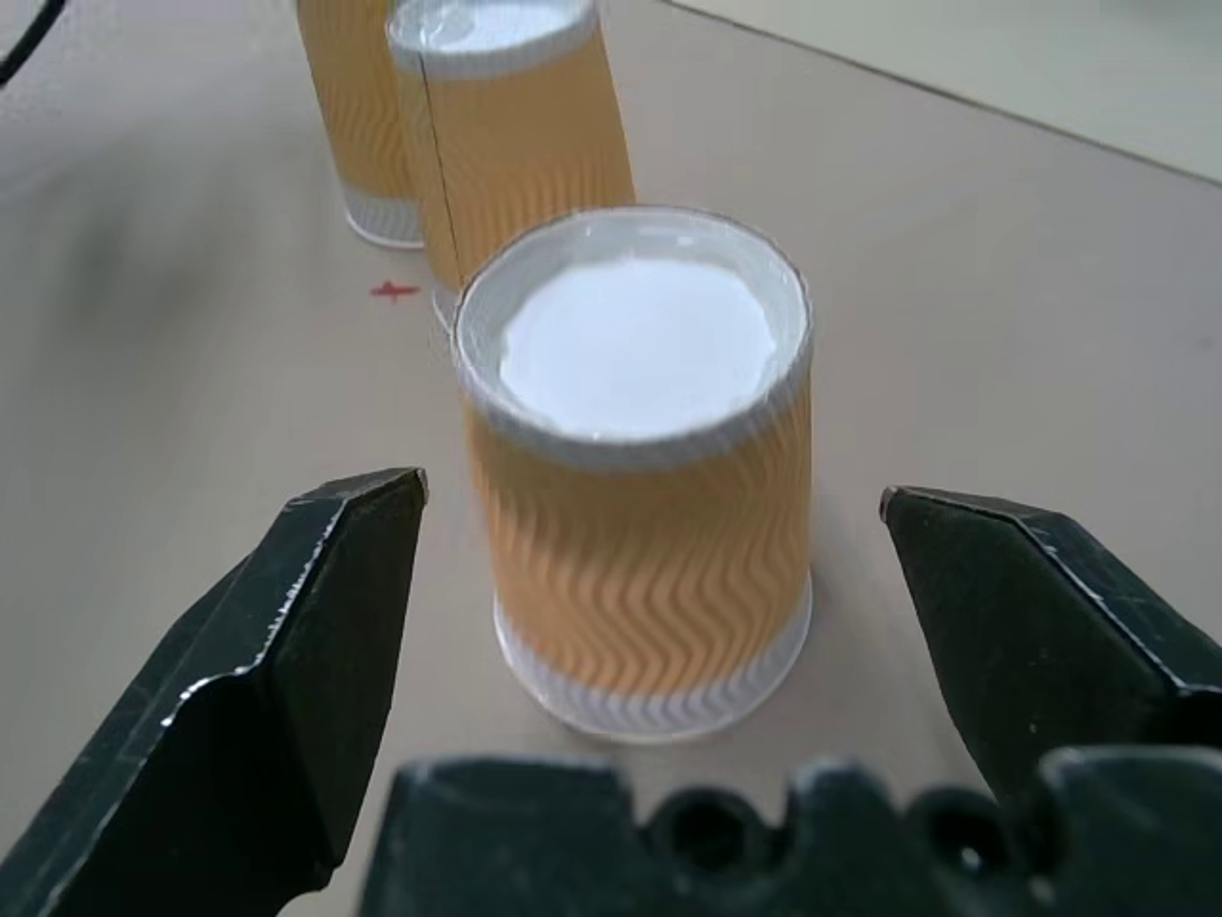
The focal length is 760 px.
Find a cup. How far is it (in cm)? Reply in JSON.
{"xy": [634, 342], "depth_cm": 12.4}
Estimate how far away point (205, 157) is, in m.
0.36
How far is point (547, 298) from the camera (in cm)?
13.3
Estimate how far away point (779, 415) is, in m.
0.12
